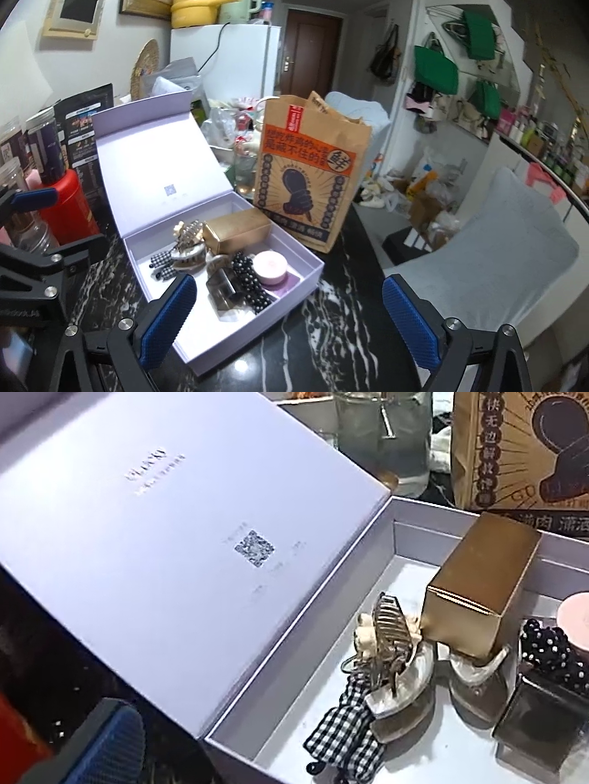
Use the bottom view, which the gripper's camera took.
I'm about to grab the gold carton at (x=481, y=588). How wide is it (centimetres)? Roughly is fine. Return JSON.

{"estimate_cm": 5}

How far back from the lens is the gold carton at (x=481, y=588) (centimetres)? Roughly is fine. Return JSON.

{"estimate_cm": 30}

Tell me how far into the scene the paper bag at (x=576, y=392) sits, measured from the camera. In centimetres, please. Roughly is fine. Return JSON.

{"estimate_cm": 33}

